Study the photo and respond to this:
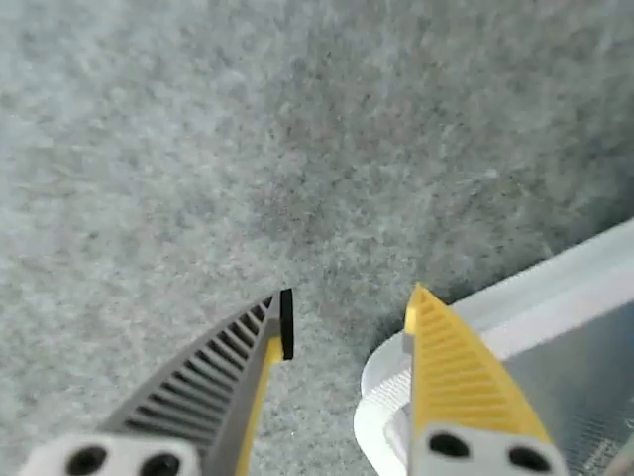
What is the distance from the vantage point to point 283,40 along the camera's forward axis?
0.118 m

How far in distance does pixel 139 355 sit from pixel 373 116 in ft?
0.349

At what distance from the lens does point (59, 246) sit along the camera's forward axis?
0.452 feet

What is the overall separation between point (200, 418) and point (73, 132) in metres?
0.089

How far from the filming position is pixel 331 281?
139mm

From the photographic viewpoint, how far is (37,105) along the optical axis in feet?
0.410

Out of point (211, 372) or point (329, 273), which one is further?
point (329, 273)

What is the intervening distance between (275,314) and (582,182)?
0.093 m

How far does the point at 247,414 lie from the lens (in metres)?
0.092

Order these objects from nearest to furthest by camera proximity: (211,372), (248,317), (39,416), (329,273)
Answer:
(211,372)
(248,317)
(329,273)
(39,416)

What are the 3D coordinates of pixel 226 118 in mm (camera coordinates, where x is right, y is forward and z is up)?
(-22, 124, 31)

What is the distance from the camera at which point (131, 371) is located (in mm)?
152

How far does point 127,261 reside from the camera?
0.454ft

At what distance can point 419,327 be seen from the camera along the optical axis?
4.47 inches

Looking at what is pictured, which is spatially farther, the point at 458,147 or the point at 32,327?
the point at 32,327

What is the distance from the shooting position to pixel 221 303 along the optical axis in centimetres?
14.2

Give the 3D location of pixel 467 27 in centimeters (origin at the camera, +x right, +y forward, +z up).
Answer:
(4.1, 11.6, 5.3)

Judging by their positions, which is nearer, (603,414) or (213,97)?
(213,97)

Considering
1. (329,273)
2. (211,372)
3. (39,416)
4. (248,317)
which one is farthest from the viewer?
(39,416)

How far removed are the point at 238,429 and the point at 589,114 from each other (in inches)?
4.66

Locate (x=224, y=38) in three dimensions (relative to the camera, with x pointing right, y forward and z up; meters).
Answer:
(-0.021, 0.118, 0.051)

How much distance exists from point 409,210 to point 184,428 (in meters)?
0.083

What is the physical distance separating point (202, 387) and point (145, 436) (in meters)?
0.015
